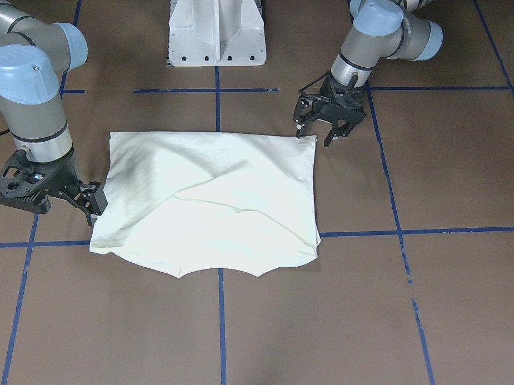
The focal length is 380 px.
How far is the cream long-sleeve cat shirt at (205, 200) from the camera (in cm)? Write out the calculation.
True span ≈ 32.3 cm
Endpoints: (205, 131), (205, 268)
Span in the image = 268 - 131 = 137 px
Distance = focal length × true span / span in the image = 380 × 32.3 / 137 = 89.6 cm
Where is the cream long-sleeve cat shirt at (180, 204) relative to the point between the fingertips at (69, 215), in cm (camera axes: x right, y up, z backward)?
18.7, 1.7, -11.7
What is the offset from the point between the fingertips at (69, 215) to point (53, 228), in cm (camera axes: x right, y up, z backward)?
-8.4, -3.5, -10.8
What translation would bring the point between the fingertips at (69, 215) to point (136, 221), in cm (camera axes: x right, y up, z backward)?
9.4, -2.0, -11.0
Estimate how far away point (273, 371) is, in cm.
72.5
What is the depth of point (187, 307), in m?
0.771
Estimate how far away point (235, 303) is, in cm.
78.0
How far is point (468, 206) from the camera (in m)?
0.889
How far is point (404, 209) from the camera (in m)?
0.881
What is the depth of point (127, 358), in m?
0.729
